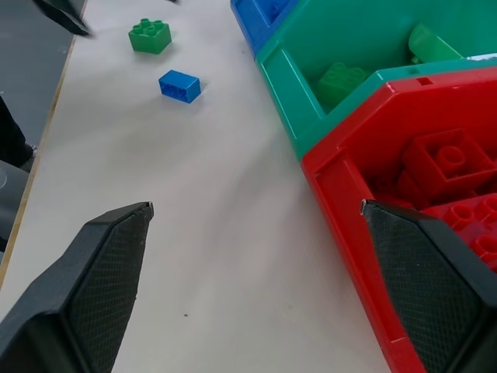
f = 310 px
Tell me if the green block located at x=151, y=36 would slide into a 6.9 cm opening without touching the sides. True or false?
true
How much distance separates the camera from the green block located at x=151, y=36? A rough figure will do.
0.31 m
